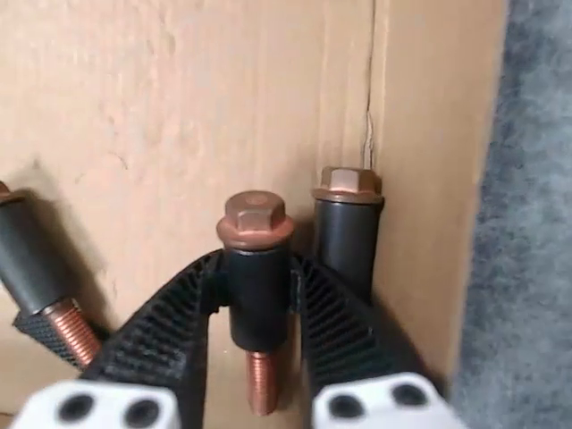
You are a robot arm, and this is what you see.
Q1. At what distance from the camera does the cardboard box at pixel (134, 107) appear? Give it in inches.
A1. 5.1 inches

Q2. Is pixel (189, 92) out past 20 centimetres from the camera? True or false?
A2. false

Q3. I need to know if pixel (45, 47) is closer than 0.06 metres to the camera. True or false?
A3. false

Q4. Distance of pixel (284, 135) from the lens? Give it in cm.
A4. 12.7 centimetres

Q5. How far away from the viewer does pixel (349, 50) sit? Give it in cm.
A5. 12.3 centimetres

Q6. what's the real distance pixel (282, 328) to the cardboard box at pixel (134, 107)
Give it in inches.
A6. 3.3 inches

